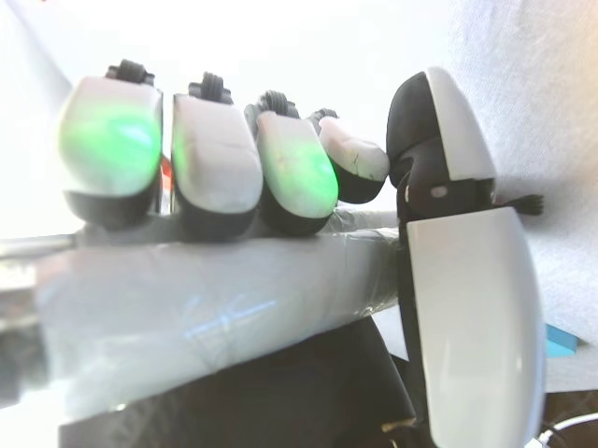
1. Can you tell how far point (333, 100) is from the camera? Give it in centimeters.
16.3cm
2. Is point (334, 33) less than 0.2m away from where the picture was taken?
yes
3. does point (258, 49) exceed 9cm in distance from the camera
yes
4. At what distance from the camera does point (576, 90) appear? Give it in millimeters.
110mm
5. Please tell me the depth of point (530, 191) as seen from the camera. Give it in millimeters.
152mm
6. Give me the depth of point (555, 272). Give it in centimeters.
19.1cm
